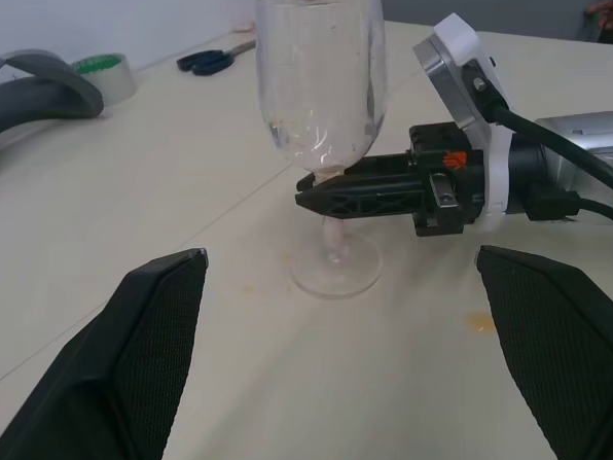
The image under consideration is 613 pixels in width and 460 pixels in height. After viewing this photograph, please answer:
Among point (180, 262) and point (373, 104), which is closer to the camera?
point (180, 262)

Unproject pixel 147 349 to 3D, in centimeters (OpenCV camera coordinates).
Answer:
(-2.6, 2.0, 6.8)

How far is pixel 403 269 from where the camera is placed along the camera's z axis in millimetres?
277

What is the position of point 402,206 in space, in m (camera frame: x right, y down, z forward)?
(0.054, -0.013, 0.227)

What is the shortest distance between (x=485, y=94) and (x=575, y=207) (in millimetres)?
82

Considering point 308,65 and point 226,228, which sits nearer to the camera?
point 308,65

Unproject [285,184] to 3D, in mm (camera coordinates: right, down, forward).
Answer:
(-19, -42, 383)

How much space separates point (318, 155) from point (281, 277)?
113mm

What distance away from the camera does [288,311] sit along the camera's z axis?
266 mm

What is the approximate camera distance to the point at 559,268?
0.077 m

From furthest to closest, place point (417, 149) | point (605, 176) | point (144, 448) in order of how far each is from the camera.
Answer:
point (417, 149) → point (605, 176) → point (144, 448)

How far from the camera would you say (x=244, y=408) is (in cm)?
21.9

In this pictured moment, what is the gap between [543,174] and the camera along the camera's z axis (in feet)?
0.693

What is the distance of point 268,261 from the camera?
303 mm

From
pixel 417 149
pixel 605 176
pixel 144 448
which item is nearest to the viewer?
pixel 144 448

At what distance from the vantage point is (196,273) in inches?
3.78

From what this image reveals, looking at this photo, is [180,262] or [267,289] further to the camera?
[267,289]

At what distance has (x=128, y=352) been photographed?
0.202 feet

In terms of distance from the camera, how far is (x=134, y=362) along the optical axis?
0.209 feet

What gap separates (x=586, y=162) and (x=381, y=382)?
14.4cm

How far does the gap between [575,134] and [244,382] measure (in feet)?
0.734

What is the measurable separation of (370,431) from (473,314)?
91mm

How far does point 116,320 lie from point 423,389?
185 millimetres
